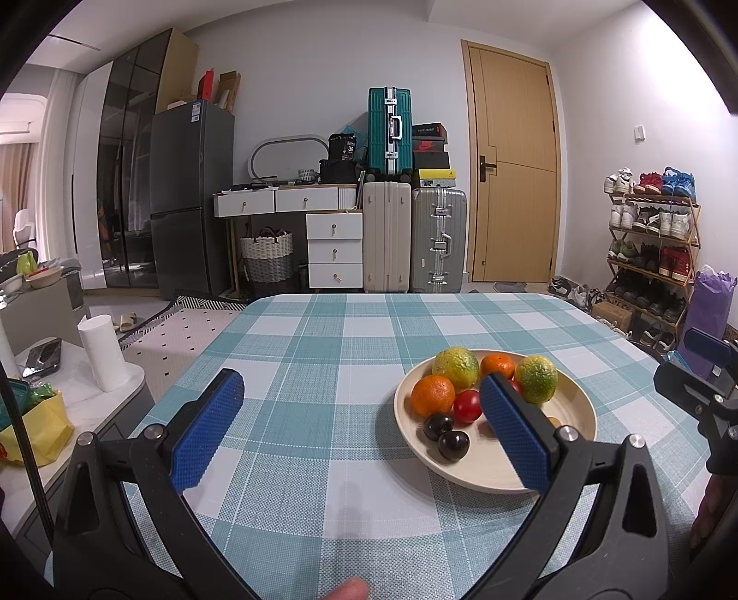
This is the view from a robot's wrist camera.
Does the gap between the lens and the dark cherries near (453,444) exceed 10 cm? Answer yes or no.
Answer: yes
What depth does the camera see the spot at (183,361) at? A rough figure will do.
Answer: ~133 cm
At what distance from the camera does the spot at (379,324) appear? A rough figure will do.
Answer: ~55 cm
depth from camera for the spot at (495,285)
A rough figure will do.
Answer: ~287 cm
